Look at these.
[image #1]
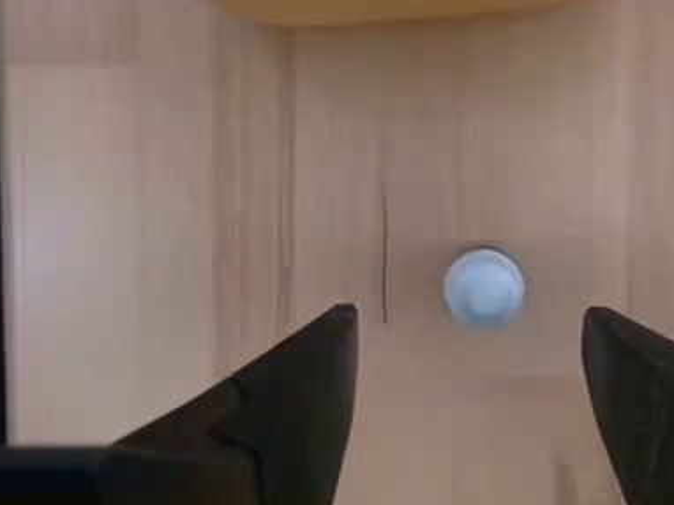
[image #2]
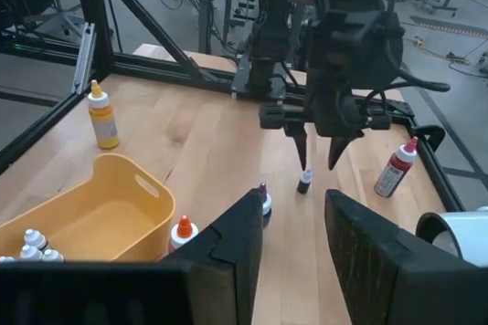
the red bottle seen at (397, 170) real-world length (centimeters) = 12
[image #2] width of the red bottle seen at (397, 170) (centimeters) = 3
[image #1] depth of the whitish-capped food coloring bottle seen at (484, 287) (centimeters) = 12
